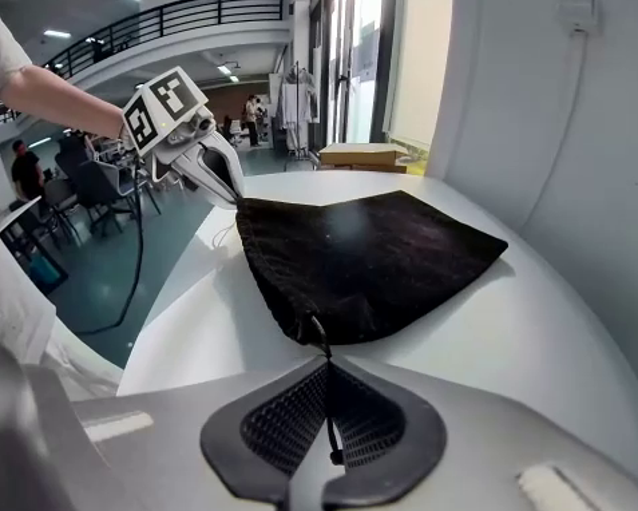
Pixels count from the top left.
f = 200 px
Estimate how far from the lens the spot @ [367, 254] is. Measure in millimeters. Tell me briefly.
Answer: Depth: 246 millimetres.
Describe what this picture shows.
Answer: A wide-angle view of a black drawstring pouch lying on a white table, with one gripper holding its cord and a second gripper with black and white markers at its upper left corner, in a room with people and chairs behind.
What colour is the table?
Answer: The table is white.
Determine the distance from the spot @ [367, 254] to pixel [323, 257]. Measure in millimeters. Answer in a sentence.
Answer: I'd say 56 millimetres.
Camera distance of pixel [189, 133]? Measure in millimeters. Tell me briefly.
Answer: Around 210 millimetres.
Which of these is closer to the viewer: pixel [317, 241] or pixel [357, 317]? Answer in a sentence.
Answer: Pixel [357, 317] is closer.
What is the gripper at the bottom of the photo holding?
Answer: A thin dark cord
